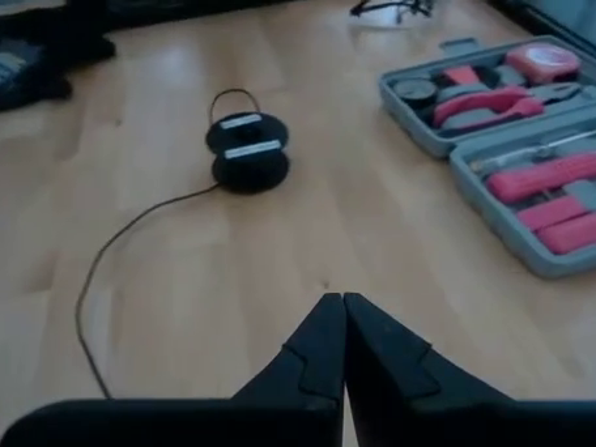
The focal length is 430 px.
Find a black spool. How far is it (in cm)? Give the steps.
Pixel: (247, 137)
Edges: (207, 142), (288, 139)
Apparent size = sqrt((288 - 207)^2 + (142 - 139)^2) = 81 px
Actual size ≈ 6.5 cm
Distance = focal length * actual size / apparent size = 430 * 6.5 / 81 = 34.5 cm
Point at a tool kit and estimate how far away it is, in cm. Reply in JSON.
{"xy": [580, 158], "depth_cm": 31.9}
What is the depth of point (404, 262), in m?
0.295
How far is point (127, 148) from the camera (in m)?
0.402
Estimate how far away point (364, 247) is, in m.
0.306
